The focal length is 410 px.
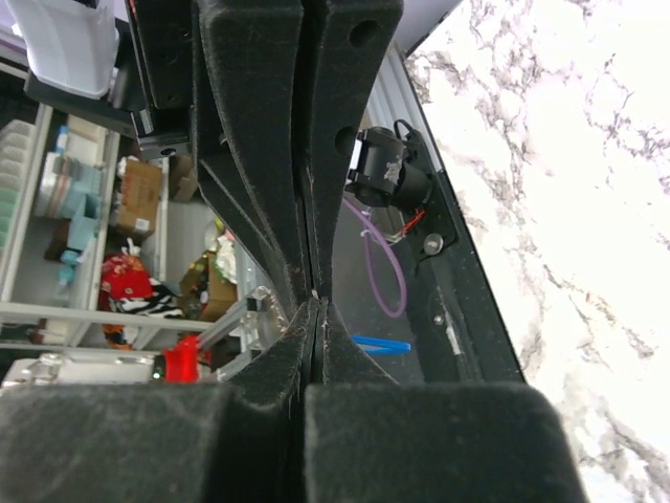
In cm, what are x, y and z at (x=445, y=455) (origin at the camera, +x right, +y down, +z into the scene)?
(0.8, 1.5, 3.0)

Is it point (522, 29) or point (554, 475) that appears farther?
point (522, 29)

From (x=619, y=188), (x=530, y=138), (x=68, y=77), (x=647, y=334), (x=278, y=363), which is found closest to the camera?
(x=278, y=363)

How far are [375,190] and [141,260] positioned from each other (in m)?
1.959

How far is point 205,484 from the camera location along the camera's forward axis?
0.107 feet

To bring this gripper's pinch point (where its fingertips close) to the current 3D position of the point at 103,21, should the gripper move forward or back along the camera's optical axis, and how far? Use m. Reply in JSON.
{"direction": "forward", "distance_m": 0.132}

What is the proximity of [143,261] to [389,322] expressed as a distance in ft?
6.209

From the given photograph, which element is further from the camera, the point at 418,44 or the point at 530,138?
the point at 418,44

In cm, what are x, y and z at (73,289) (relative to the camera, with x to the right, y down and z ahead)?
(-134.2, 18.3, 206.9)

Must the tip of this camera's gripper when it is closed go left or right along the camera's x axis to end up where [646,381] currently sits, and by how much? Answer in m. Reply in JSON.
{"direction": "right", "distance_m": 0.275}

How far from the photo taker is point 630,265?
1.246 feet

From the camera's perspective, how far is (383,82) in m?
0.714

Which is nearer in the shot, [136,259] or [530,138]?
[530,138]

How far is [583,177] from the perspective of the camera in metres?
0.427

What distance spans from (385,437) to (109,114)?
42.9cm

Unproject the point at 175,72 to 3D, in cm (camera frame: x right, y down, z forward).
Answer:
(-4.4, -4.9, 11.0)

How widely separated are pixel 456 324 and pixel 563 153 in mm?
230

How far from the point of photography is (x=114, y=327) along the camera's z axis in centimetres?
210.4

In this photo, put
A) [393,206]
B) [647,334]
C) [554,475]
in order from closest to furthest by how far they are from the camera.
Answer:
[554,475] → [647,334] → [393,206]

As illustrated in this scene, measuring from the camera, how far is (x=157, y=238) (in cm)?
218.0

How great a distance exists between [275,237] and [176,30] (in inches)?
2.46

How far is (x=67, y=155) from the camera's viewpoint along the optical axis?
210.0cm

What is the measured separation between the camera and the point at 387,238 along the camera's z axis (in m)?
0.627

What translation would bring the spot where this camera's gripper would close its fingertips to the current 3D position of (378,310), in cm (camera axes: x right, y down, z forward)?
(6.7, 6.5, 46.5)

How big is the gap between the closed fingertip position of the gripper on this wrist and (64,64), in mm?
311

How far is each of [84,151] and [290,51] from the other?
2.552m

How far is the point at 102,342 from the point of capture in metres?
2.132
